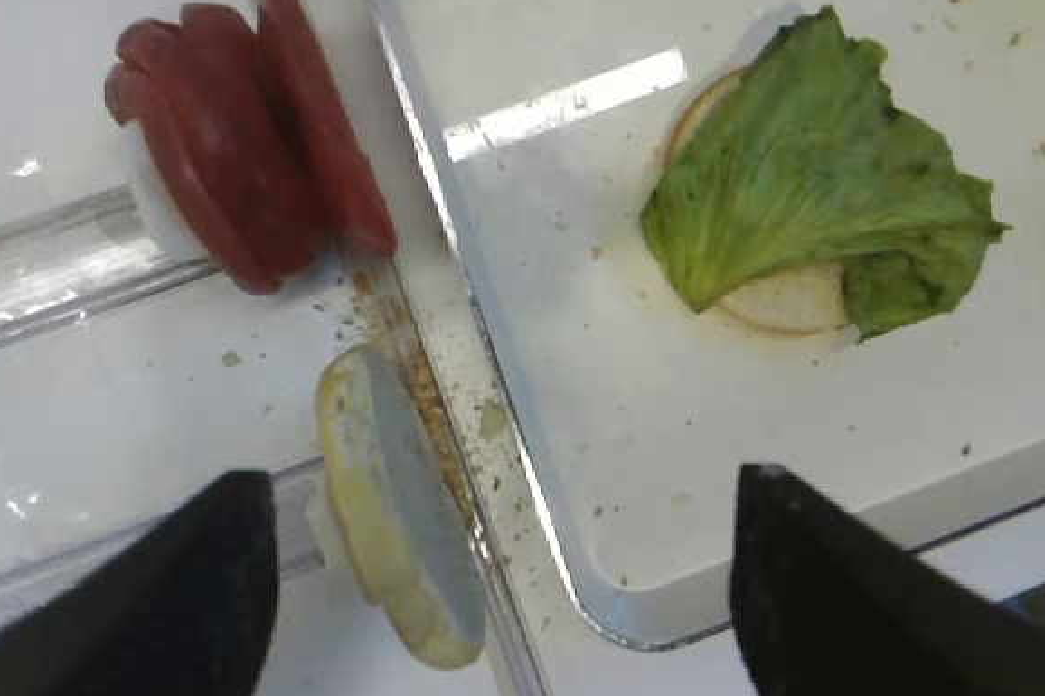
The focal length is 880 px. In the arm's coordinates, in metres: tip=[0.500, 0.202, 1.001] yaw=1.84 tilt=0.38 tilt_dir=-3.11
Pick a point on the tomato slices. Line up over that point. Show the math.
Tomato slices: pixel (246, 140)
Spot straight below the gripper: (449, 404)
Error right in the image: about -0.056 m
Error up in the image: about 0.077 m
Image right, in the arm's axes = (cos(yaw), sin(yaw)) = (cos(1.84), sin(1.84)) = (-0.266, 0.964)
Image up, in the arm's axes = (-sin(yaw), cos(yaw)) = (-0.964, -0.266)
Move = error right * image right + error up * image up = -0.056 * (-0.266, 0.964) + 0.077 * (-0.964, -0.266) = (-0.059, -0.074) m
Target = tip + move = (0.500, 0.202) + (-0.059, -0.074) = (0.441, 0.128) m
Length of the move = sqrt((-0.059)^2 + (-0.074)^2) = 0.095 m
Lined up to begin with (within 0.02 m)? 0.095 >= 0.02, so no
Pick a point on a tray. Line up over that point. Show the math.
Tray: pixel (678, 532)
Spot straight below the gripper: (449, 404)
Error right in the image: about 0.078 m
Error up in the image: about -0.045 m
Image right, in the arm's axes = (cos(yaw), sin(yaw)) = (cos(1.84), sin(1.84)) = (-0.266, 0.964)
Image up, in the arm's axes = (-sin(yaw), cos(yaw)) = (-0.964, -0.266)
Move = error right * image right + error up * image up = 0.078 * (-0.266, 0.964) + (-0.045) * (-0.964, -0.266) = (0.023, 0.087) m
Target = tip + move = (0.500, 0.202) + (0.023, 0.087) = (0.523, 0.289) m
Length of the move = sqrt(0.023^2 + 0.087^2) = 0.090 m
Lined up to begin with (within 0.02 m)? 0.090 >= 0.02, so no
